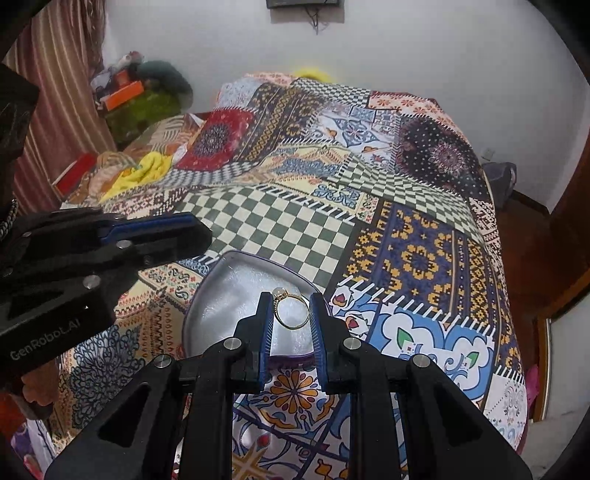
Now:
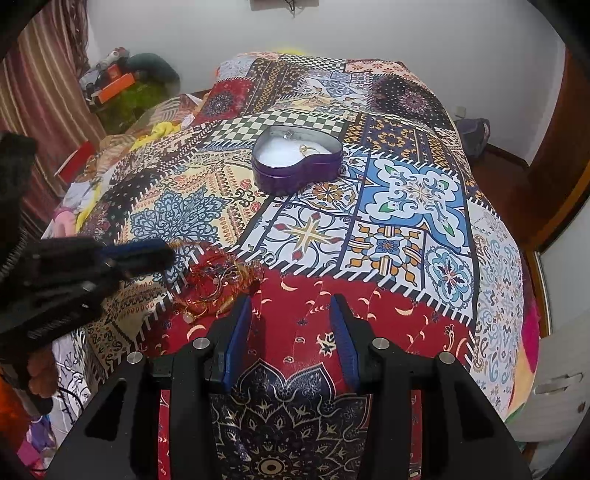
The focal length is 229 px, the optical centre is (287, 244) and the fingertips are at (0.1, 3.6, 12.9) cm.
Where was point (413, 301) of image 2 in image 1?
out of view
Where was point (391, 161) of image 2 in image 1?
[410, 319]
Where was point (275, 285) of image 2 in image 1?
out of view
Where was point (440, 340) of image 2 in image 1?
out of view
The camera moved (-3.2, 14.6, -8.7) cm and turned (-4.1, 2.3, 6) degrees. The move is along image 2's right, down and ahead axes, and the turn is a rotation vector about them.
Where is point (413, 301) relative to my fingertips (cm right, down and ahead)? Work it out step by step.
In image 1: out of view, so can't triangulate
Depth by eye ≈ 13.2 cm
Right of the camera ≈ 8.4 cm
Down from the camera ≈ 3.8 cm
From the fingertips = (right, down, depth) - fingertips = (8.4, 3.8, 13.2) - (0.1, 3.6, 12.9) = (8.3, 0.2, 0.3) cm
If I closed now, would that point be between the fingertips? no
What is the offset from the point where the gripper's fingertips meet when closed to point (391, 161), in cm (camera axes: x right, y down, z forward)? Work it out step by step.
In image 1: (410, 319)
Lens distortion: too large to triangulate
Depth by eye ≈ 25.9 cm
Right of the camera ≈ 13.4 cm
Down from the camera ≈ -10.6 cm
From the fingertips = (right, down, depth) - fingertips = (13.4, -10.6, 25.9) - (0.1, 3.6, 12.9) = (13.3, -14.2, 13.0) cm
If I closed now, would that point be between the fingertips? no
